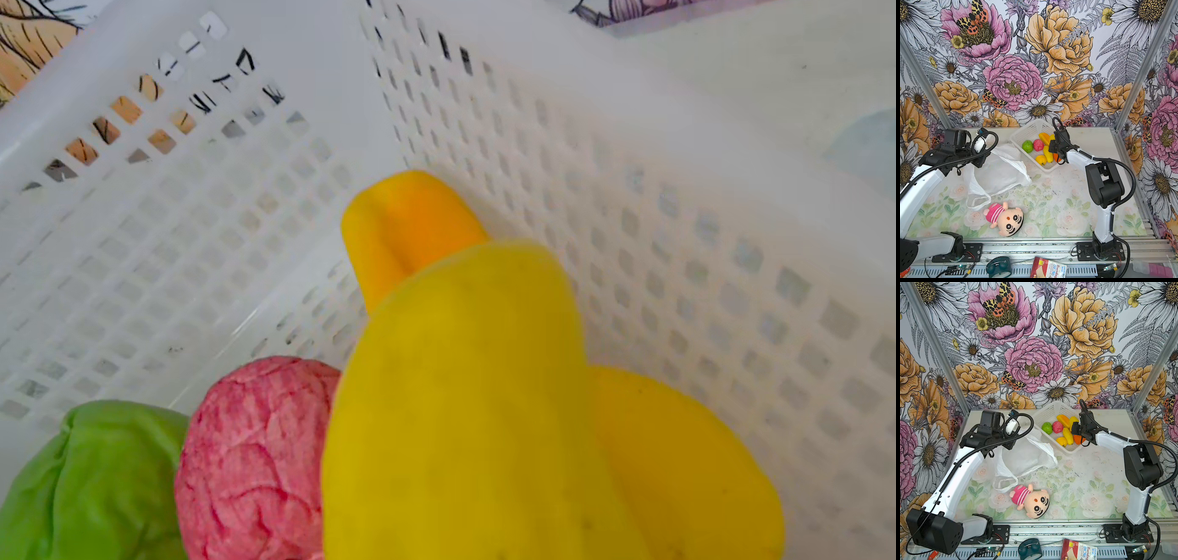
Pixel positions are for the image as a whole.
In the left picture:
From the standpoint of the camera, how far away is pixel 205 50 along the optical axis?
232 mm

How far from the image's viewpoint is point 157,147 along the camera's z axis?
246mm

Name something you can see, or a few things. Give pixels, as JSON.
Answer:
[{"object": "yellow fruit", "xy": [492, 530]}]

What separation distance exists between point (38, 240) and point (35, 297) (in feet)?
0.070

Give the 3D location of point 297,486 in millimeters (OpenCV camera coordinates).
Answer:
(-41, 55, 159)

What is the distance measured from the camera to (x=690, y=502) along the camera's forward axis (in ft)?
0.371

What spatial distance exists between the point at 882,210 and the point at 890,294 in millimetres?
14

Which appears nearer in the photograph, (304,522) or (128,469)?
(304,522)

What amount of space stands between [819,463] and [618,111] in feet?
0.308

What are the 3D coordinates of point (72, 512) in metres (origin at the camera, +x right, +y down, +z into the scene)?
(-0.111, 0.067, 0.178)

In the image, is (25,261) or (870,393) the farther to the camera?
(25,261)

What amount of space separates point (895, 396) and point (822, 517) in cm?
5.5

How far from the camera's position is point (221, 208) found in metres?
0.257

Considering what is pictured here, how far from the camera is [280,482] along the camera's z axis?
0.160 metres

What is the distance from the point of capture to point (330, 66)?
0.794 feet

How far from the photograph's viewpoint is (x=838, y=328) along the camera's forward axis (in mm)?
103

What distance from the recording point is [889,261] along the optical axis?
0.090 m

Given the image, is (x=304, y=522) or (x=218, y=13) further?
(x=218, y=13)
